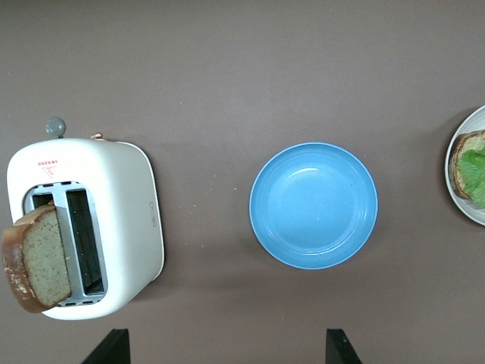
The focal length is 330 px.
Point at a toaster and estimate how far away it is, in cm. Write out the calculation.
Pixel: (97, 179)
Edge pixels: (74, 138), (100, 316)
Size in the image = √((100 - 74)² + (316 - 138)²) = 180 px
Actual size ≈ 21.5 cm
Distance = focal length × actual size / size in the image = 330 × 21.5 / 180 = 39.4 cm
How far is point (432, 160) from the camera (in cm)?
52.6
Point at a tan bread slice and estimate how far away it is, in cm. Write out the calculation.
Pixel: (34, 261)
Edge pixels: (25, 215), (43, 310)
Size in the image = √((43 - 25)² + (310 - 215)²) = 97 px
Actual size ≈ 10.4 cm
Distance = focal length × actual size / size in the image = 330 × 10.4 / 97 = 35.4 cm
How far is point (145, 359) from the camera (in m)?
0.587
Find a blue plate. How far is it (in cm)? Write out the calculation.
Pixel: (312, 201)
Edge pixels: (250, 206), (377, 206)
Size in the image = 377 - 250 = 127 px
Actual size ≈ 19.8 cm
Distance = focal length × actual size / size in the image = 330 × 19.8 / 127 = 51.4 cm
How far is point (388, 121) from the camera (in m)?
0.520
